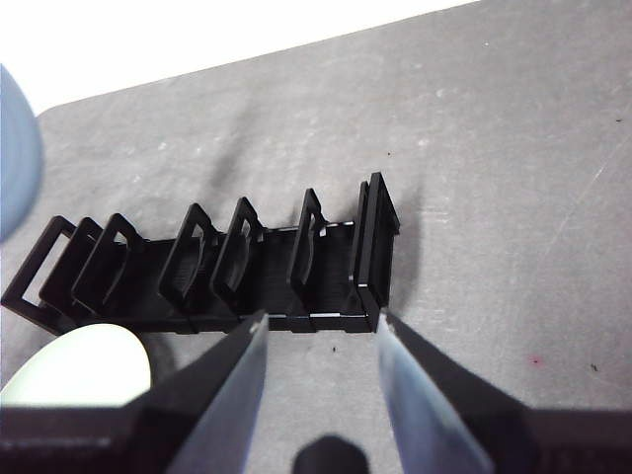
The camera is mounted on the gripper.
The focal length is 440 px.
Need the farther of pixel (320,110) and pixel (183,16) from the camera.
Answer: I'd go with pixel (183,16).
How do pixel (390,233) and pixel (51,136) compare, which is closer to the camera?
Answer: That's pixel (390,233).
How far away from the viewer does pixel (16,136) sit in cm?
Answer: Approximately 27.2 cm.
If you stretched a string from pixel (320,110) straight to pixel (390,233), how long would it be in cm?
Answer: Just about 26.1 cm.
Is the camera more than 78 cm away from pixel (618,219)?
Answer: No
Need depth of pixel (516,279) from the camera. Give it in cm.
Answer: Around 37.0 cm.
